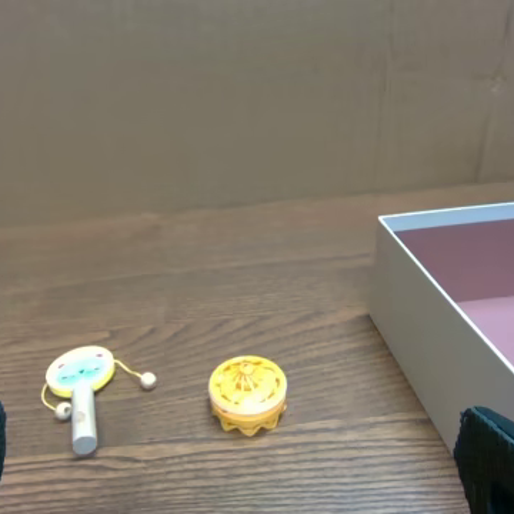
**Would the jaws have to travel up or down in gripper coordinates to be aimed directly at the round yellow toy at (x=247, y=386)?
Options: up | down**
down

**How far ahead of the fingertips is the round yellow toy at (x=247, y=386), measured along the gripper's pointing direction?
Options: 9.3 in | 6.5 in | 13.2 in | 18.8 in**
6.5 in

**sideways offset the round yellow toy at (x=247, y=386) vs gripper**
right by 0.4 in

